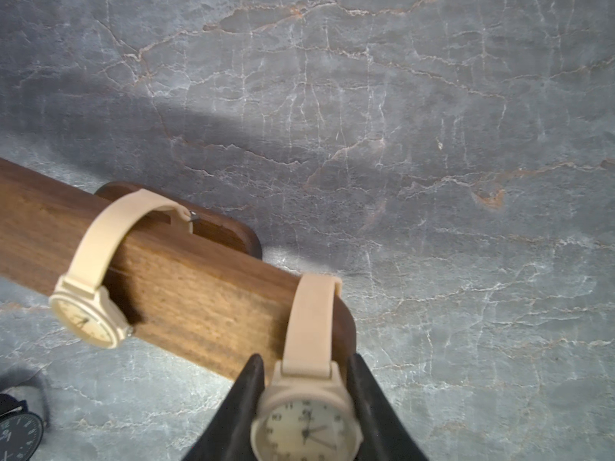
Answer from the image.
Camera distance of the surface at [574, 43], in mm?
165mm
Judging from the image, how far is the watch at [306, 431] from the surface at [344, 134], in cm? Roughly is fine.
16cm
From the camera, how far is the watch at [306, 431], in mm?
67mm
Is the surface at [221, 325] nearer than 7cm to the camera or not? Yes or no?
No
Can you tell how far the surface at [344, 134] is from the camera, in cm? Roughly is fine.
18cm
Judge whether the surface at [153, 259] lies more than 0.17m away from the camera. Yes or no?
No
